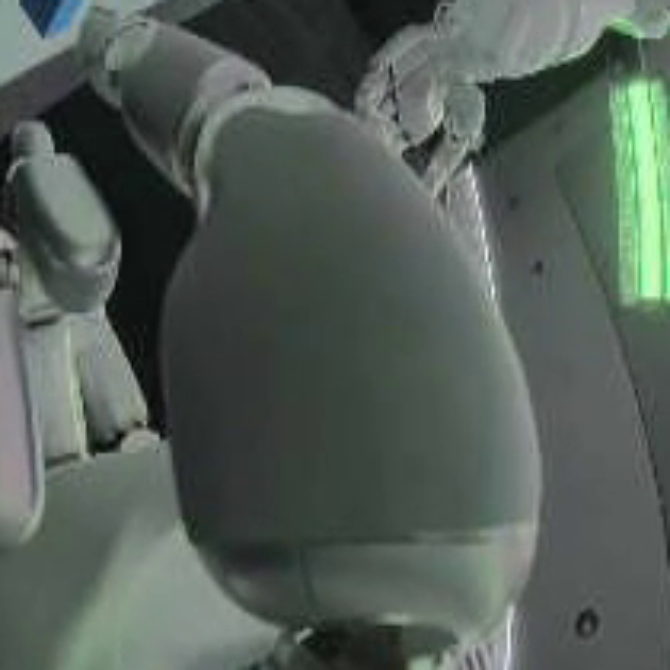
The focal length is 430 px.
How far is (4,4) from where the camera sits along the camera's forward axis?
104 mm

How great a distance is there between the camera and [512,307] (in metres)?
2.354

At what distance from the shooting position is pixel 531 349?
213.9 centimetres

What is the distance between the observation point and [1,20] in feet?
0.360

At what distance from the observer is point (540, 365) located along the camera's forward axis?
2060 millimetres

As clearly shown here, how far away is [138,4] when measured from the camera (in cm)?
23.9

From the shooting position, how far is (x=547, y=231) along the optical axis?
2429 mm
